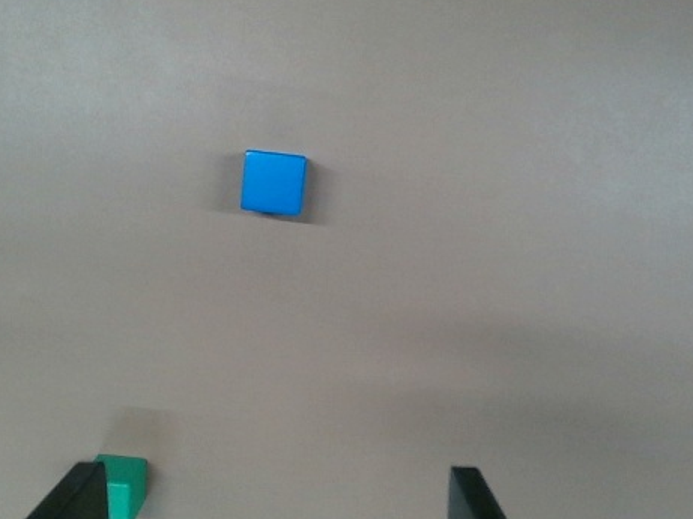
Q1. With respect to the gripper, is the blue block located at [274, 179] located on the left or on the right?
A1. Looks like left.

Q2. Would the gripper have to move left or right to meet the green cube located at [127, 473]?
A2. Left, judging by the image.

Q3. Along the approach vector, what's the offset from the TCP to the green cube located at [127, 473]? Report lengths in inches.
A3. Still 14.7 inches.

Q4. 19 inches forward along the gripper axis — would that still leave it short of the blue block located at [274, 179]? True or false?
A4. false

Q5. Check the wrist cam and decide if the hand goes up or down to aim at the blue block located at [274, 179].
A5. I'd say up.

